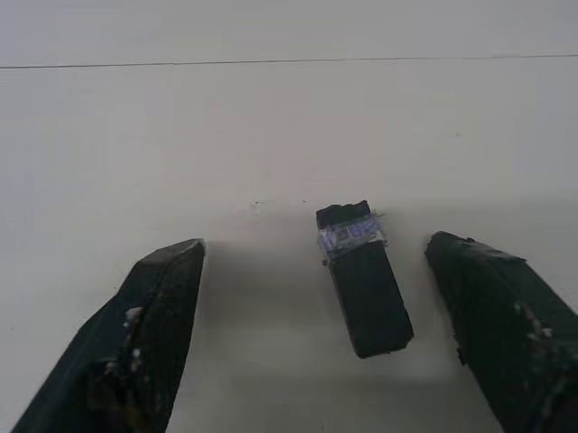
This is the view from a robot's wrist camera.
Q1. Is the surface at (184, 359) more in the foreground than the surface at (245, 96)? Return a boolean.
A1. True

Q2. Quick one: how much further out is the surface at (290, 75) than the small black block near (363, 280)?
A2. 5.5cm

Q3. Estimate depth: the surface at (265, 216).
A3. 11.7cm

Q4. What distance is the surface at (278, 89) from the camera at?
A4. 14.5cm

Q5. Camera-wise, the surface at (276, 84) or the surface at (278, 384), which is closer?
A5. The surface at (278, 384)

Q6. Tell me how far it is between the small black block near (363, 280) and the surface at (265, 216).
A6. 4.0cm

